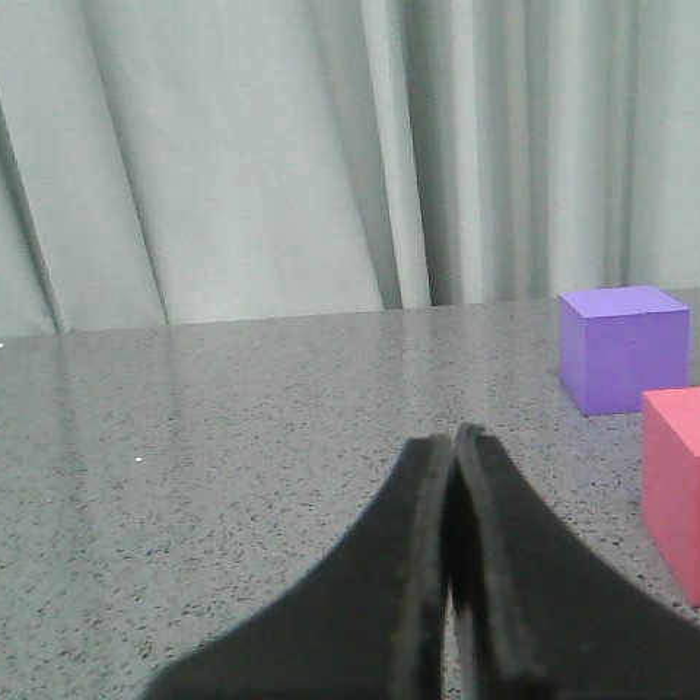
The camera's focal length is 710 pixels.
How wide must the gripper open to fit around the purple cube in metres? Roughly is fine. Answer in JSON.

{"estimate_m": 0.08}

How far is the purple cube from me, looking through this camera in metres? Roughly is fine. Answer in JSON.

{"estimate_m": 0.40}

